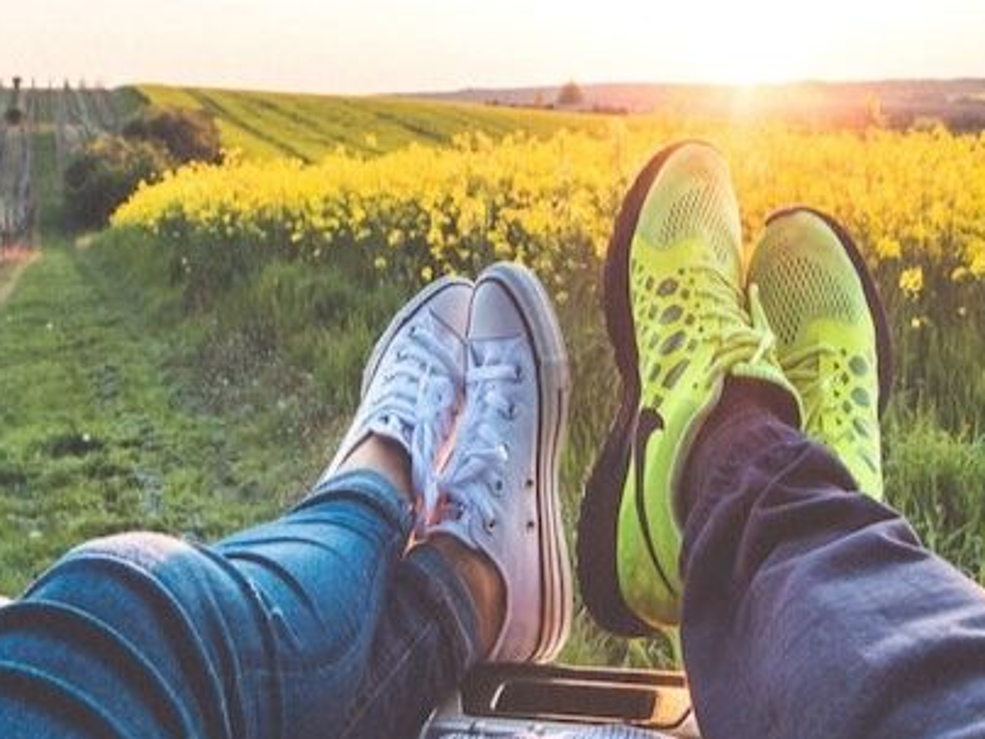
width of the neon yellow sneaker at pixel x=661, y=376? In centimeters, please.
Answer: 10.6 centimeters
I'm curious how long the white canvas shoe at pixel x=513, y=462 is. In centimeters, please.
Answer: 22.7 centimeters
How long is the neon yellow sneaker at pixel x=661, y=376 in reality? In centimeters, please.
Answer: 29.6 centimeters
